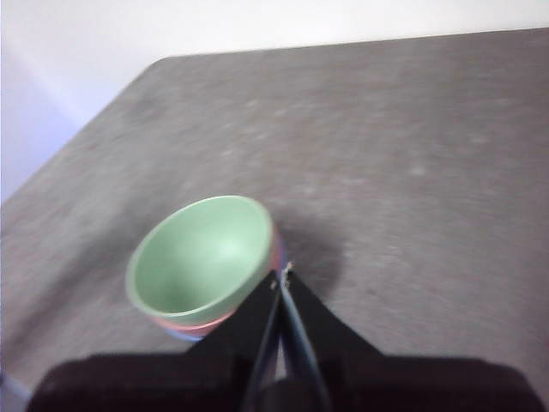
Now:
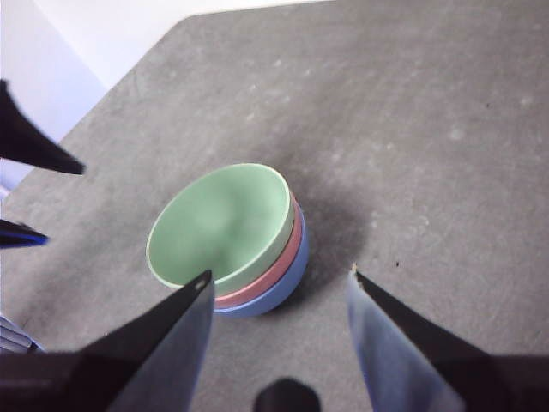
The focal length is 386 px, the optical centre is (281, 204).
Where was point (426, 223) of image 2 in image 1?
[397, 253]
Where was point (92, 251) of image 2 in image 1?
[65, 286]
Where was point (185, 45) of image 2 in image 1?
[161, 84]
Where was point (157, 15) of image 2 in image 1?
[132, 55]
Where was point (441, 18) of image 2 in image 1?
[400, 66]
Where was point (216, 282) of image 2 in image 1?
[199, 310]
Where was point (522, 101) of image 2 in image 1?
[475, 141]
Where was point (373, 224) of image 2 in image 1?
[348, 254]
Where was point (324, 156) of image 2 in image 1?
[299, 190]
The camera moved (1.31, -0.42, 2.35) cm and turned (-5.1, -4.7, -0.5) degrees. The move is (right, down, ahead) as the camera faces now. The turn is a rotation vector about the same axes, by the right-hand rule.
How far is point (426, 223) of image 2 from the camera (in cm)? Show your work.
In image 1: (397, 253)
Lens distortion: small
Corrected for the turn = (397, 253) rotated by (5.1, 4.7, 0.5) degrees = (431, 220)
Parallax in x = 431 - 426 = 5 px, too small to triangulate
Estimated depth ≈ 40.6 cm
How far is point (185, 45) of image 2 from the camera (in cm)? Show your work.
In image 1: (161, 84)
Lens distortion: small
Corrected for the turn = (161, 84) rotated by (5.1, 4.7, 0.5) degrees = (193, 47)
Parallax in x = 193 - 185 = 8 px, too small to triangulate
Estimated depth ≈ 90.9 cm
